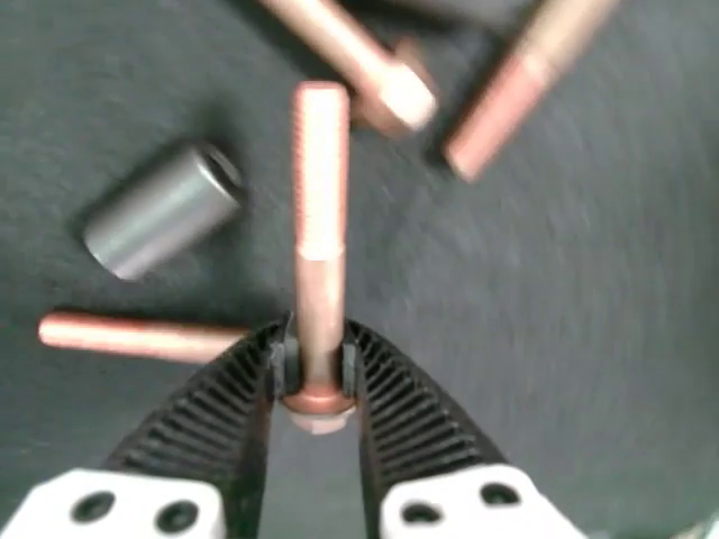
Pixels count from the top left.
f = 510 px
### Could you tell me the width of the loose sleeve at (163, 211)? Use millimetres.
Around 18 mm across.

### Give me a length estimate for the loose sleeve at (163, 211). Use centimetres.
It measures roughly 3.8 cm.

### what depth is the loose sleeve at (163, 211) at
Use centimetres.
Roughly 11.1 cm.

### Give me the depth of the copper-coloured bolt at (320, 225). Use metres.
Its depth is about 0.102 m.

